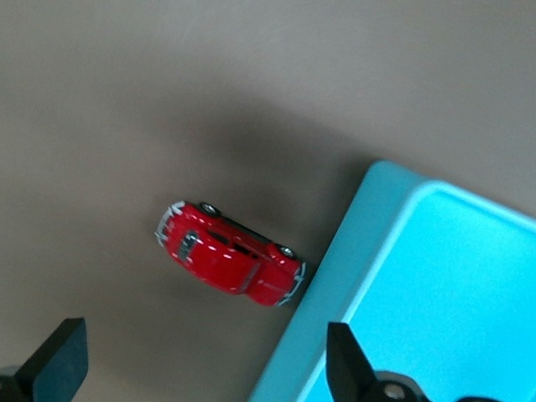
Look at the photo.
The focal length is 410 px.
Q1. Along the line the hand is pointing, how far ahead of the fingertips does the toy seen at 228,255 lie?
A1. ~127 mm

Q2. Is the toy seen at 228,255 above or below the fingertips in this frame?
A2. Above

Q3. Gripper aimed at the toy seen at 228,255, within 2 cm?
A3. Yes

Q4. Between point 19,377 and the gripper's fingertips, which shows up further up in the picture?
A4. The gripper's fingertips

